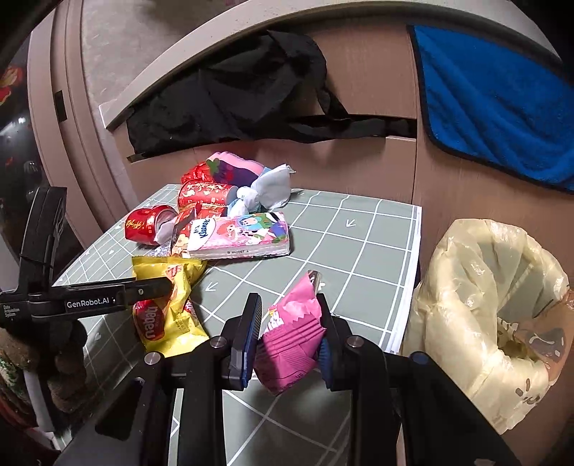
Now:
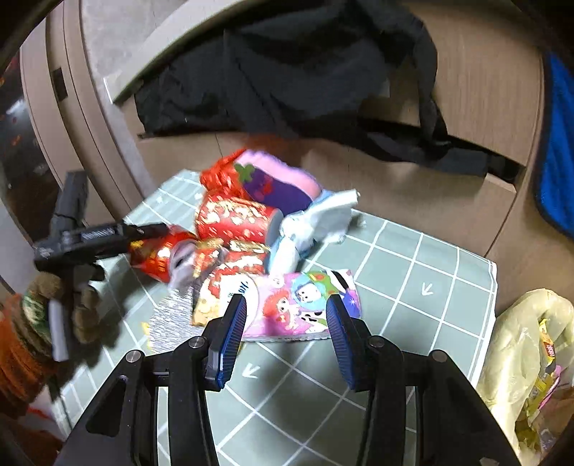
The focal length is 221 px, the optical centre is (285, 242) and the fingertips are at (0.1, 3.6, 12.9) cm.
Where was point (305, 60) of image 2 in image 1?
[251, 84]
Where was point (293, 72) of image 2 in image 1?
[244, 93]
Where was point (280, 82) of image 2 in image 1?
[235, 101]
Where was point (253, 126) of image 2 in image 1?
[219, 136]
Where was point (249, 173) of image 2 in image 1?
[216, 166]
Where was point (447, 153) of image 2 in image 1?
[349, 126]
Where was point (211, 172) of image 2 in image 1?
[190, 172]
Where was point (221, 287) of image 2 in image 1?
[191, 228]
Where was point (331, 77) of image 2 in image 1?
[266, 93]
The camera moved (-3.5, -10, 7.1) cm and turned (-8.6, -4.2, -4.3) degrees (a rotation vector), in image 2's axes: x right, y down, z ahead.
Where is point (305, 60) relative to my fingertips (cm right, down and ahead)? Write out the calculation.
Same point in image 1: (251, 84)
Lens distortion: too large to triangulate
Estimated depth ≈ 16.9 cm
Right of the camera ≈ 2.1 cm
Down from the camera ≈ -18.7 cm
From the fingertips = (right, down, depth) - fingertips = (2.1, -18.7, 16.9) - (0.1, 3.6, 12.9) = (2.0, -22.3, 4.0) cm
Between the fingers? no
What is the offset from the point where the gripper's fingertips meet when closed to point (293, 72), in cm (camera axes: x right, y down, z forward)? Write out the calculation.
Same point in image 1: (244, 93)
Lens distortion: too large to triangulate
Estimated depth ≈ 18.5 cm
Right of the camera ≈ 0.9 cm
Down from the camera ≈ -18.3 cm
From the fingertips = (right, down, depth) - fingertips = (0.9, -18.3, 18.5) - (0.1, 3.6, 12.9) = (0.8, -21.9, 5.6) cm
Between the fingers? no
